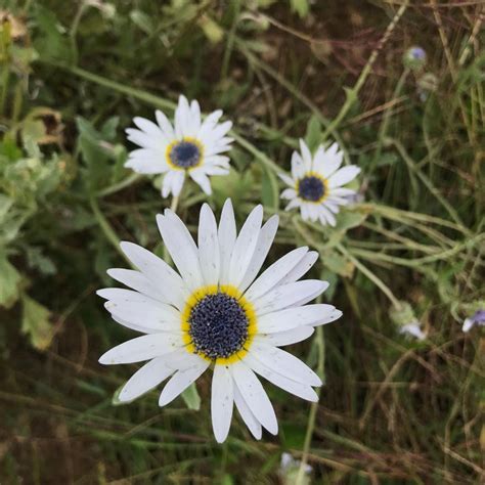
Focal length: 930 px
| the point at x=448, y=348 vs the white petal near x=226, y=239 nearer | white petal near x=226, y=239 |
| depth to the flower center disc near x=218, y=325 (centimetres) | 24.8 |
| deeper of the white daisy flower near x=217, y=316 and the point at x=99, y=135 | point at x=99, y=135 |
